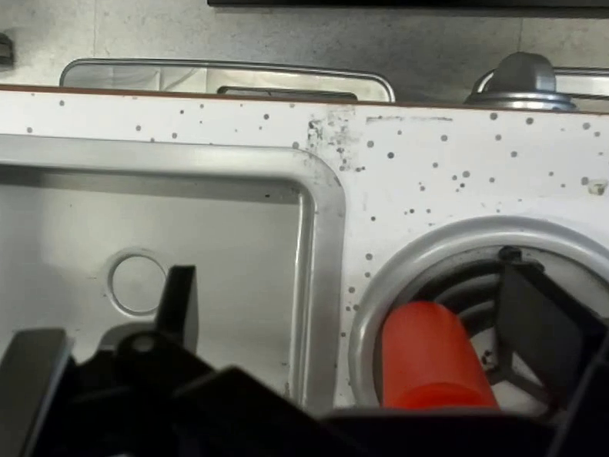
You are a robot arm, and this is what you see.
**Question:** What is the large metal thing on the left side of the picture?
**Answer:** A sink

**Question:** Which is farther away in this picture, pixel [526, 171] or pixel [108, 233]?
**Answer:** Pixel [108, 233]

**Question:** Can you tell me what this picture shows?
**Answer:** It is a downward view of a speckled white countertop with a metal sink and a stove burner, with a robot gripper at the bottom edge.

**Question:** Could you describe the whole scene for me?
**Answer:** The camera looks down on a white countertop with grey specks, which has a metal sink on the left and a round burner on the right. A red-orange rounded object lies on the burner, and dark gripper parts cover the bottom of the view. Beyond the counter's edge, a grey floor is visible.

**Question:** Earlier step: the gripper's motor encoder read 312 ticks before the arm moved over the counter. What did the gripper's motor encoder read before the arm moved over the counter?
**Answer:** 312 ticks

